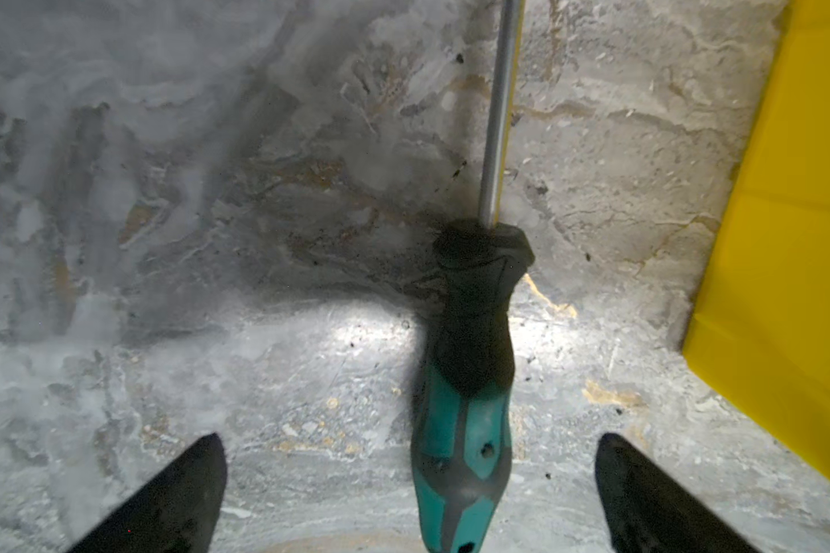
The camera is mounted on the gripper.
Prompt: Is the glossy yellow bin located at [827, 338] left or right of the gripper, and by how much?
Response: My estimate is 10.8 centimeters right.

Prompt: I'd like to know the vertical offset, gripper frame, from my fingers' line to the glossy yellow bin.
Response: 2.3 centimeters up.

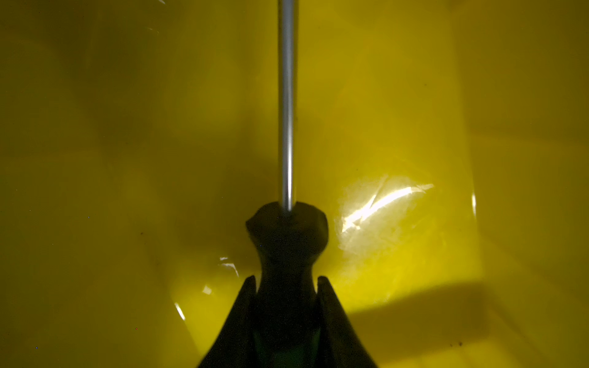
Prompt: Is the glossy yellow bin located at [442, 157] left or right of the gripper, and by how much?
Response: My estimate is 6.9 centimeters right.

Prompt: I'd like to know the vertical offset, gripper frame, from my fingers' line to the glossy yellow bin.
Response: 5.3 centimeters up.

